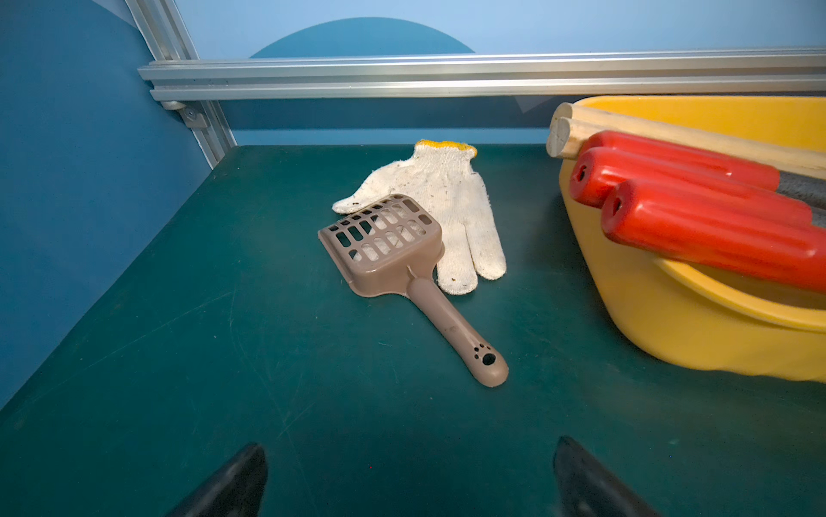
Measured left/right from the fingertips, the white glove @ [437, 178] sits 3.1 centimetres to the right.
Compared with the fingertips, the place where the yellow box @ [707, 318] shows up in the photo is higher.
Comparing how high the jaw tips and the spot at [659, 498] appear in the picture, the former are higher.
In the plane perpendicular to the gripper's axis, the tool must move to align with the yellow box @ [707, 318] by 13.8 centimetres to the right and 1.5 centimetres up.
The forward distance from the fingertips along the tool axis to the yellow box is 4.9 centimetres.
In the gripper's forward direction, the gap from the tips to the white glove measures 25.1 centimetres.
